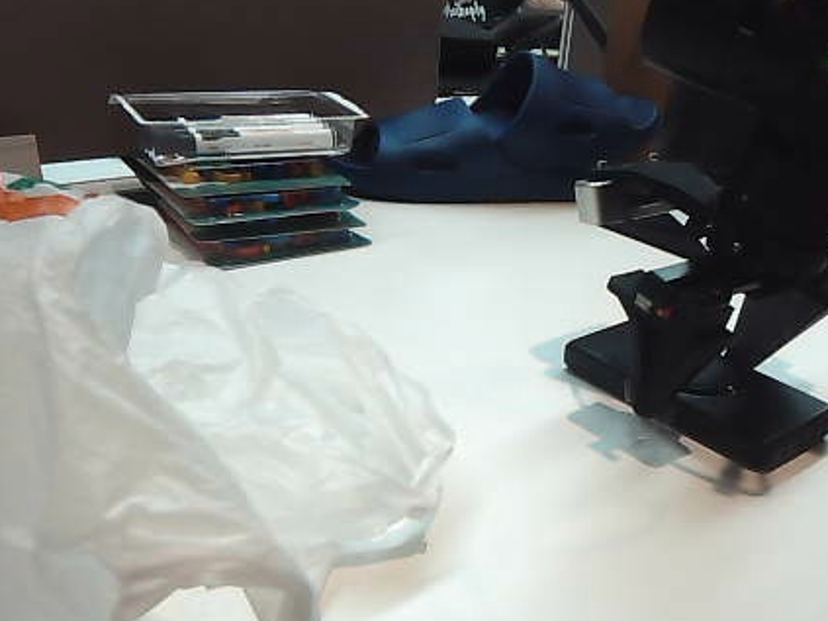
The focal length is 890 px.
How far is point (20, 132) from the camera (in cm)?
70.3
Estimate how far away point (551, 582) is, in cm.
35.6
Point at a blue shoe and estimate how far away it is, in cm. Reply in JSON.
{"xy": [506, 134], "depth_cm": 78.6}
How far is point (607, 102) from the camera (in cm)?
81.6
